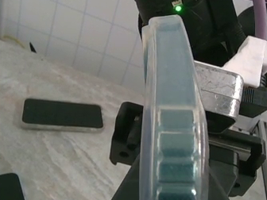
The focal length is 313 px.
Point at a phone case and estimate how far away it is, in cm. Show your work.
Location: (170, 131)
Edges: (141, 132), (207, 132)
Apparent size = 207 − 141 = 66 px
True size ≈ 1.3 cm
Distance from the camera = focal length × true size / apparent size = 313 × 1.3 / 66 = 6.2 cm
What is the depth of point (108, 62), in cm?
80.3
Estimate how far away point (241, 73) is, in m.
0.155
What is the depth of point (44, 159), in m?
0.498
